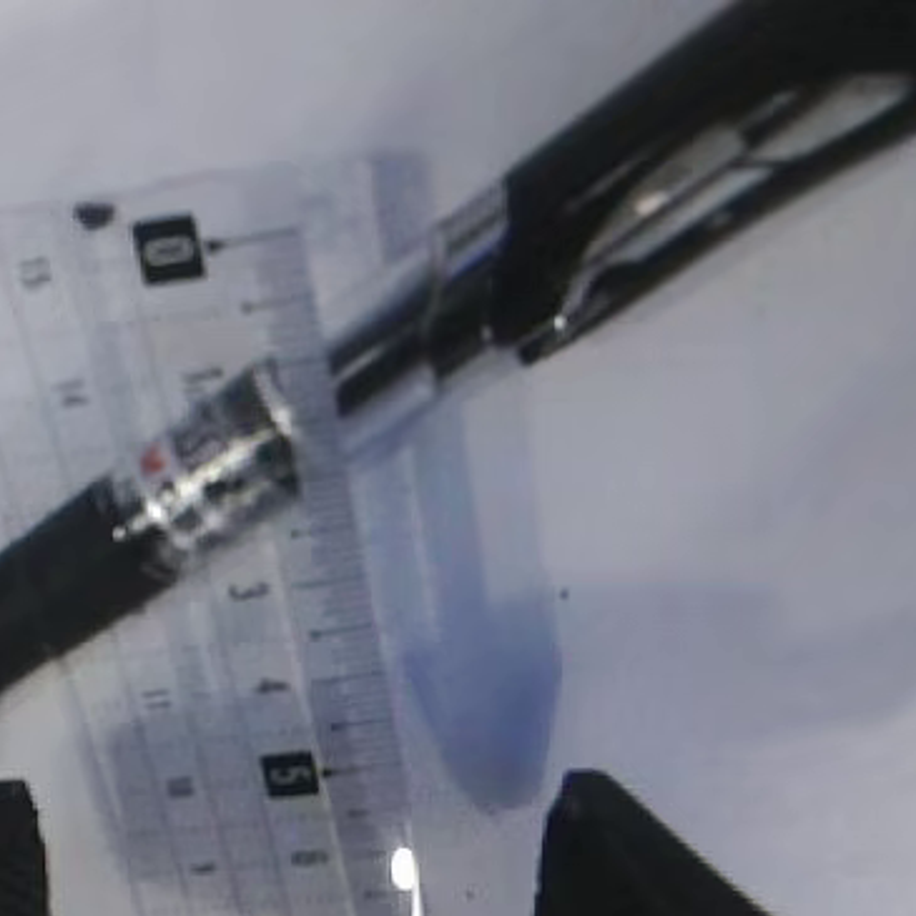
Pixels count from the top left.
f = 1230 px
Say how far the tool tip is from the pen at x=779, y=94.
The pen at x=779, y=94 is 76 mm away.
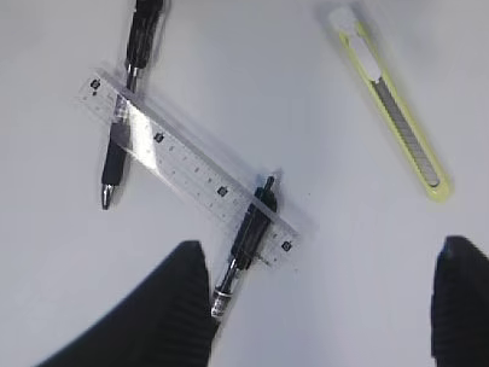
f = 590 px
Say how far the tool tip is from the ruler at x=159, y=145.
The ruler at x=159, y=145 is 252 mm away.
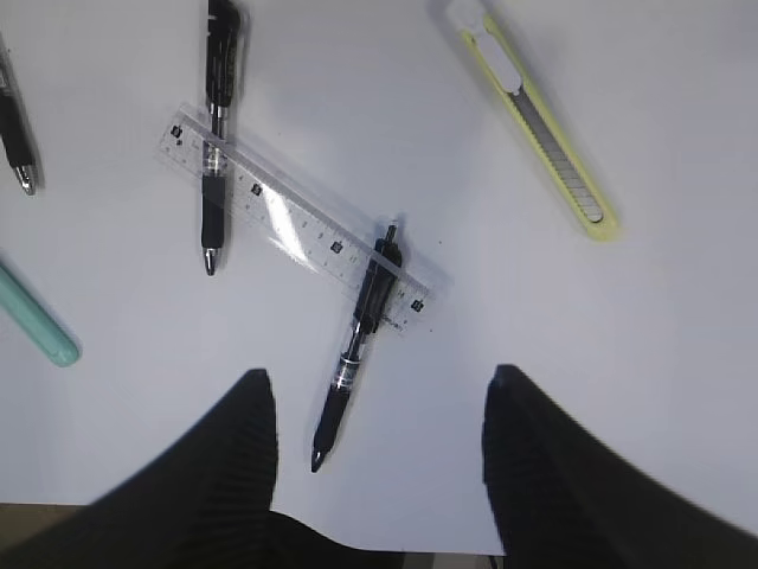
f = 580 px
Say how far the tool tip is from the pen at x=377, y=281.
The pen at x=377, y=281 is 170 mm away.
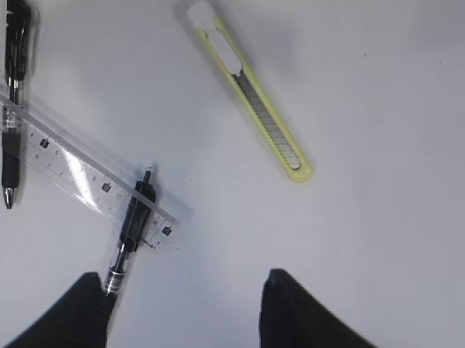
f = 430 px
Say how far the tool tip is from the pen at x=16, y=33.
The pen at x=16, y=33 is 226 mm away.
